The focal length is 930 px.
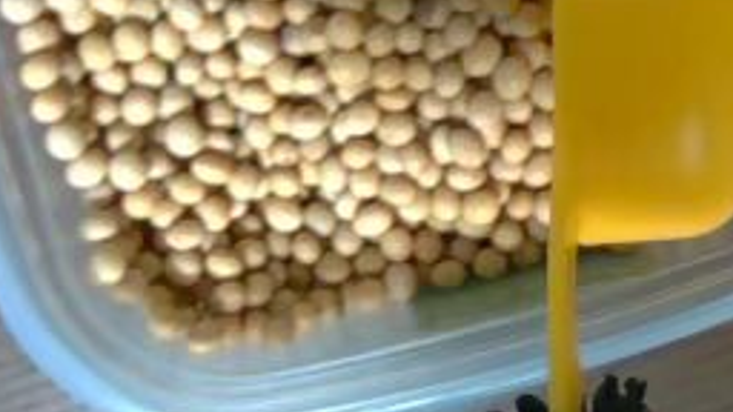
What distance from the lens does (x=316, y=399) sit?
6.49 inches

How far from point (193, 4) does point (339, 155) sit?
3.7 centimetres

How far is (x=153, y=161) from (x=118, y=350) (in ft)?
0.11

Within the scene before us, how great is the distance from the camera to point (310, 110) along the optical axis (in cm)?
17.4

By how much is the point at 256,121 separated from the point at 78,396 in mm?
55

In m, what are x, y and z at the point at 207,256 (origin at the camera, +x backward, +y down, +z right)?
(-0.179, 0.009, -0.028)

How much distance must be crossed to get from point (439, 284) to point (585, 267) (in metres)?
0.03

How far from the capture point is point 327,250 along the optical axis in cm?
18.7

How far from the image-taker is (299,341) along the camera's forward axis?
0.576 ft

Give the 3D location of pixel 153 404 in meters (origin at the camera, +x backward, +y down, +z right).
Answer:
(-0.163, 0.032, -0.033)

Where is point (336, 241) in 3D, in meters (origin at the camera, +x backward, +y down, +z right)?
(-0.184, 0.007, -0.005)

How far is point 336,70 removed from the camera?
0.559 feet

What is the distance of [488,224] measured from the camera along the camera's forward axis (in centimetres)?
17.9

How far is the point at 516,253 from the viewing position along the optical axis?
182mm

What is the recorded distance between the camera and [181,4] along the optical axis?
6.72 inches

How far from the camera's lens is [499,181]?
179 mm
